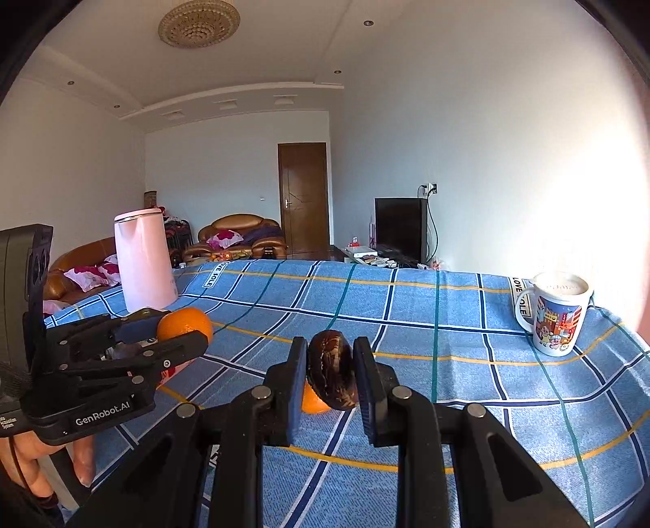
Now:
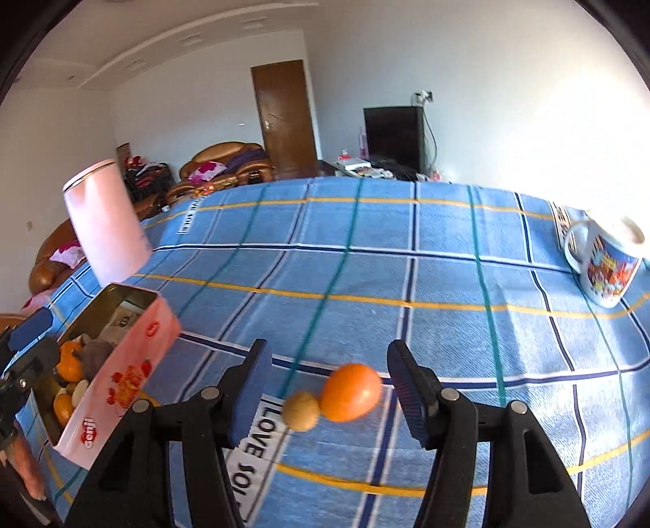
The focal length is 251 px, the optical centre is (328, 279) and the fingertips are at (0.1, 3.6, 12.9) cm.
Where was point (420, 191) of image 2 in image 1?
[397, 276]
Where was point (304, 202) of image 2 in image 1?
[308, 279]
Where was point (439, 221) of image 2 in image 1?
[409, 298]
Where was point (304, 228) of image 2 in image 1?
[305, 298]
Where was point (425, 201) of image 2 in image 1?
[400, 283]
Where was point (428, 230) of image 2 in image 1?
[399, 305]
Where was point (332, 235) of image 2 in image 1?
[325, 305]
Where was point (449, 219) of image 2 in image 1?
[417, 297]
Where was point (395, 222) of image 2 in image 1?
[375, 298]
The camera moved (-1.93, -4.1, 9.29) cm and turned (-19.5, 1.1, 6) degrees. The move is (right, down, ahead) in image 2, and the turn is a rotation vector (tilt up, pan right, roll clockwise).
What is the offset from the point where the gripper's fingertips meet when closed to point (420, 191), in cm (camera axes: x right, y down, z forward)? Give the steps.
In image 1: (397, 276)
Lens distortion: too large to triangulate
Depth by eye ≈ 30.3 cm
Right of the camera ≈ 12.3 cm
Down from the camera ≈ -11.8 cm
From the fingertips = (right, down, depth) - fingertips = (12.3, -11.8, 30.3) - (0.1, 3.6, 12.9) = (12.2, -15.4, 17.4) cm
Is that point where the fingertips would close? no
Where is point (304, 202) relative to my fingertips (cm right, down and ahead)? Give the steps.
In image 1: (308, 279)
Lens distortion: small
Corrected for the turn = (308, 279) rotated by (19.5, -1.1, -6) degrees = (297, 193)
Parallax in y = 193 - 202 = -9 px, too small to triangulate
Depth by eye ≈ 34.4 cm
Right of the camera ≈ -3.3 cm
Down from the camera ≈ -11.0 cm
From the fingertips = (right, down, depth) - fingertips = (-3.3, -11.0, 34.4) - (0.1, 3.6, 12.9) = (-3.4, -14.6, 21.5) cm
Is that point where the fingertips would close? no
